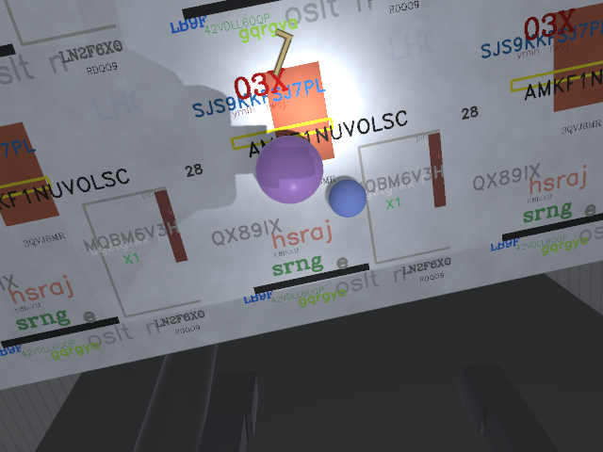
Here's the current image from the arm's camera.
**What's the camera's distance to the ball at (289, 169)?
(a) 15.9 inches
(b) 9.2 inches**
(a)

**What distance separates the hex key at (284, 50) from the camera?
(a) 98.1 inches
(b) 16.8 inches
(c) 54.5 inches
(d) 30.3 inches**
(b)

**Could you estimate how far the point at (582, 347) is from the camera?
(a) 68.9 inches
(b) 33.6 inches
(c) 289.6 inches
(d) 141.3 inches**
(b)

**Measured from the camera, is the point at (441, 300) farther than the point at (512, 241)?
(a) Yes
(b) No**
(a)

**Tell me how far it is between the hex key at (284, 50) and the ball at (289, 169).
(a) 2.2 inches
(b) 4.7 inches**
(b)

**Please report the distance between the lens and the point at (212, 321).
(a) 43.5 inches
(b) 20.6 inches**
(b)

